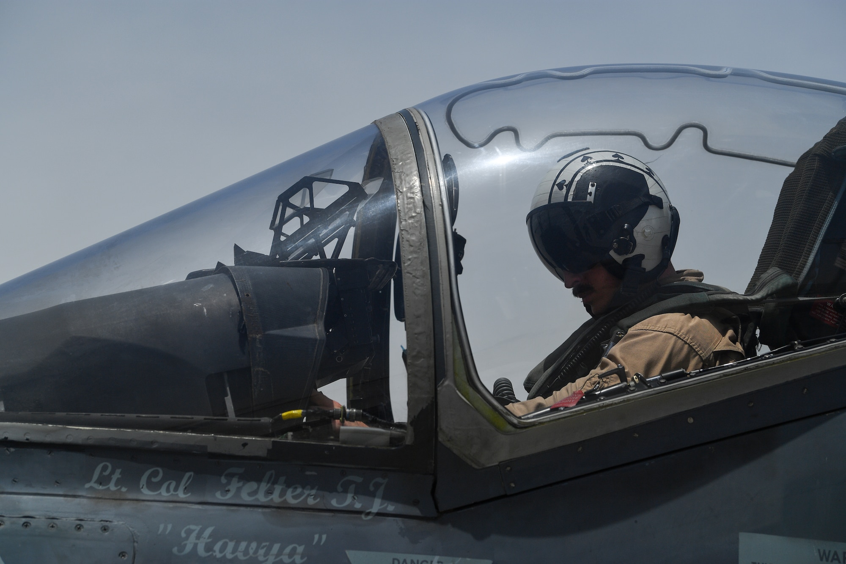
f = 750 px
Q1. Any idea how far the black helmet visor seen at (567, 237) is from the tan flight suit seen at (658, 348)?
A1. The Euclidean distance from the black helmet visor seen at (567, 237) to the tan flight suit seen at (658, 348) measures 0.29m.

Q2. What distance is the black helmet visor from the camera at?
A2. The z-distance from the camera to the black helmet visor is 1.51m.

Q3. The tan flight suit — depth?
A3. The photo places the tan flight suit at a depth of 1.37m.

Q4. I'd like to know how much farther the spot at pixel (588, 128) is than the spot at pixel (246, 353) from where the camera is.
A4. Taking the spot at pixel (246, 353) as the reference, the spot at pixel (588, 128) is farther away by 0.25m.

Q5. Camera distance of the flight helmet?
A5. The distance from the camera to the flight helmet is 1.51m.

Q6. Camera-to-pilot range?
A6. The pilot sits 1.53m from the camera.

